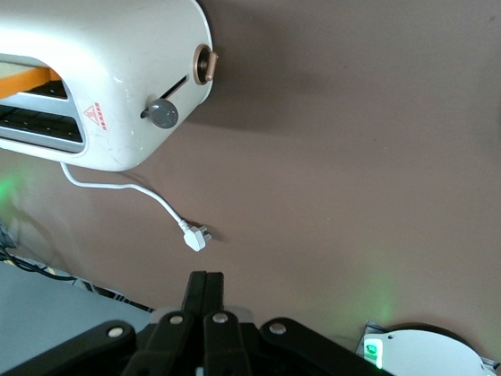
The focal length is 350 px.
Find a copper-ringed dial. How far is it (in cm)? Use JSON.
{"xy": [204, 64], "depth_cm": 34.0}
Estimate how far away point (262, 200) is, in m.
0.479
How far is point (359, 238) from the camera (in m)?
0.458
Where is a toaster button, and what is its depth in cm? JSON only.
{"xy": [161, 113], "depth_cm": 25.9}
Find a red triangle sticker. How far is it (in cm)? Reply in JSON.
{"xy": [96, 113], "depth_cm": 26.1}
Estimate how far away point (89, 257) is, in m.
0.779
